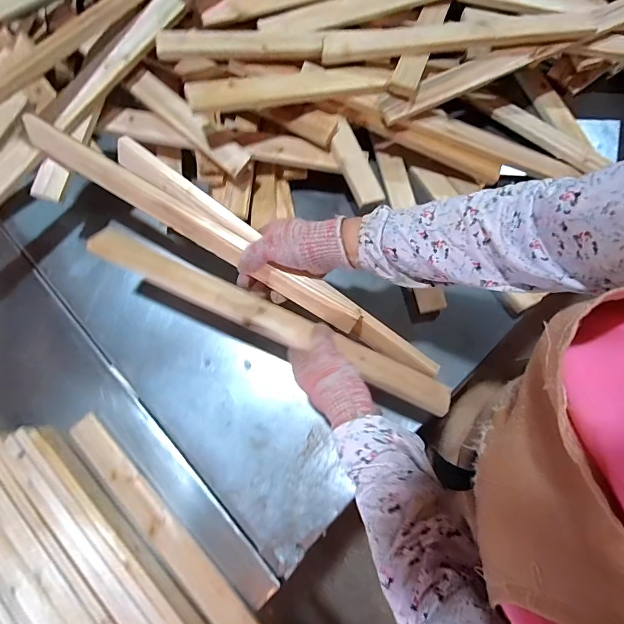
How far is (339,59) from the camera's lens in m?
0.558

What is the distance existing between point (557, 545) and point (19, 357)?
741 mm

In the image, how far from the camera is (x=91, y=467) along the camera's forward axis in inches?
20.91

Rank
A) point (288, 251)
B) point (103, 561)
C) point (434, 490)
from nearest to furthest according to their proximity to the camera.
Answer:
1. point (434, 490)
2. point (288, 251)
3. point (103, 561)

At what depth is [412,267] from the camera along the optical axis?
412 millimetres

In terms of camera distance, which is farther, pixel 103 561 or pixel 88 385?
pixel 88 385

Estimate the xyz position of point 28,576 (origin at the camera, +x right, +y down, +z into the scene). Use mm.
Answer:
(-361, 336, 486)

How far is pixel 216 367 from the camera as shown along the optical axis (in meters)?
0.589

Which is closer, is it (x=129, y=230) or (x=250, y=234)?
(x=250, y=234)

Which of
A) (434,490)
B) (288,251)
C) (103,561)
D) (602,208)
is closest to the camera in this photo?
(602,208)

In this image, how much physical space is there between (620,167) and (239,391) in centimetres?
50.5

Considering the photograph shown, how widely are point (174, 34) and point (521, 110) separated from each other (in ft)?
1.837

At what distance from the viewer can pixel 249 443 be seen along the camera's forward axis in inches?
21.99

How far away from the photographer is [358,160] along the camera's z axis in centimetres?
57.5

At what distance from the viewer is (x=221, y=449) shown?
0.555 m

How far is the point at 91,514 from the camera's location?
50.7 cm

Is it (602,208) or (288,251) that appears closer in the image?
(602,208)

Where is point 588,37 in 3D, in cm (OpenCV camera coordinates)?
(42.0, -41.7, 57.9)

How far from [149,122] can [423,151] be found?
42.2cm

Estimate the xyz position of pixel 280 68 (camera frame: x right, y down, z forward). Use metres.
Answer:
(-0.048, -0.374, 0.587)

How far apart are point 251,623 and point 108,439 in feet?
1.030

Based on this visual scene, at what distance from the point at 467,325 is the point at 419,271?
229mm

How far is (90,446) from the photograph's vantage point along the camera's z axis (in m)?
0.543
